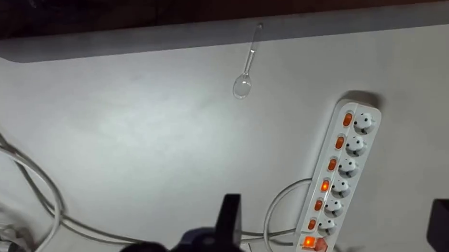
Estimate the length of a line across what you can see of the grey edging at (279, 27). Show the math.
Physical size ≈ 3.4 cm
Edge pixels: (278, 16), (280, 39)
Size in pixels = √((280 - 278)² + (39 - 16)²) = 23 px
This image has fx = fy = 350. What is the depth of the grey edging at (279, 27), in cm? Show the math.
Distance from the camera = focal length × physical size / size in pixels = 350 × 3.4 / 23 = 51.7 cm
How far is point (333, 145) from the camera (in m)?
0.61
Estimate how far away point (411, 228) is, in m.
0.77
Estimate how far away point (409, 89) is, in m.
0.62
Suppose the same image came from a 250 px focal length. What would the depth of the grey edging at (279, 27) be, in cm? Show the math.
Distance from the camera = focal length × physical size / size in pixels = 250 × 3.4 / 23 = 37.0 cm
